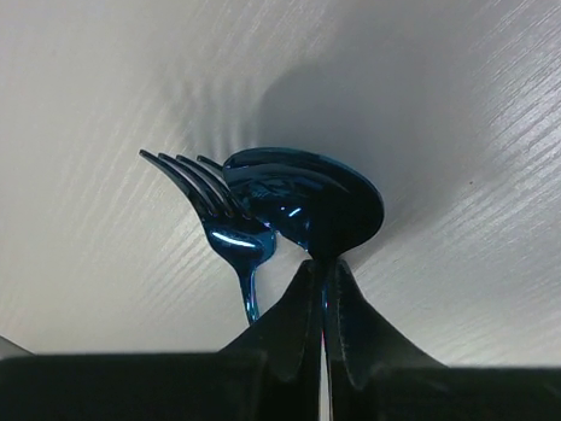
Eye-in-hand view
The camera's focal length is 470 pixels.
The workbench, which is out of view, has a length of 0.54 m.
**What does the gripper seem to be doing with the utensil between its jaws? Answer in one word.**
Grasping

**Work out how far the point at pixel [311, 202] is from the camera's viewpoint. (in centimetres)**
12.5 centimeters

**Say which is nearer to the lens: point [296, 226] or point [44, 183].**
point [296, 226]

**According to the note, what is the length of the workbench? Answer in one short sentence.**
The workbench is 0.54 m long.

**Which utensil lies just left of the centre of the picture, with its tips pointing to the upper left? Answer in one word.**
Fork

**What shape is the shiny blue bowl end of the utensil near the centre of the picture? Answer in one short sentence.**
It is a rounded oval.

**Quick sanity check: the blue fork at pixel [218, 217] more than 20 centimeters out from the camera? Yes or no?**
no

